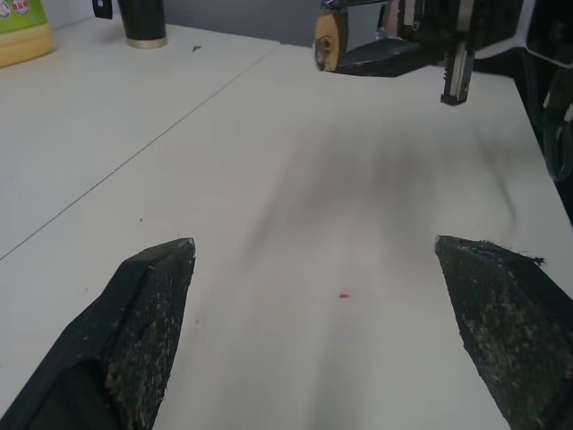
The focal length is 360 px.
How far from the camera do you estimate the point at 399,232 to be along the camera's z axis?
27.4 cm

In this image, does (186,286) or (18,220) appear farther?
(18,220)

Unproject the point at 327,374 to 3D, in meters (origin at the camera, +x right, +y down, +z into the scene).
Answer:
(0.022, 0.085, 0.190)

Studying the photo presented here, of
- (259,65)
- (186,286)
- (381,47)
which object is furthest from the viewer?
(259,65)

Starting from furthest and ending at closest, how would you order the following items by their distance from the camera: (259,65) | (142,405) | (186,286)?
(259,65)
(186,286)
(142,405)

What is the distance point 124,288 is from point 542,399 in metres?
0.079

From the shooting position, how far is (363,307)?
222 mm

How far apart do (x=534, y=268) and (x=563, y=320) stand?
0.014 m

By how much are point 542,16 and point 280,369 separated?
0.724 feet

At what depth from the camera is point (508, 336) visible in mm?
71

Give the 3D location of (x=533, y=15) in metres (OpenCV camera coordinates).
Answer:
(0.120, -0.098, 0.170)

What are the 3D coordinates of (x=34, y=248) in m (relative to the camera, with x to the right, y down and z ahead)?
(-0.176, 0.022, 0.246)

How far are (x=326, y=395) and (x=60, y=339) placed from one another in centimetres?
15.3

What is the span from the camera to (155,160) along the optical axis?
0.337 m

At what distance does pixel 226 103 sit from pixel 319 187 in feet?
0.672

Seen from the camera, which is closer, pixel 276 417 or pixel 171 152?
pixel 276 417

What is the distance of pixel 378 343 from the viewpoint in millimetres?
204

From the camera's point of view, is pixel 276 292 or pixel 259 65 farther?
pixel 259 65

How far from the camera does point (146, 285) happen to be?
0.229ft

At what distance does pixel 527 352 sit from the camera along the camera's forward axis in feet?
0.216

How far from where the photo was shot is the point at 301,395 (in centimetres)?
18.1

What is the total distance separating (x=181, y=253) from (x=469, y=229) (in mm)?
255

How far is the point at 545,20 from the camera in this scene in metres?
0.168
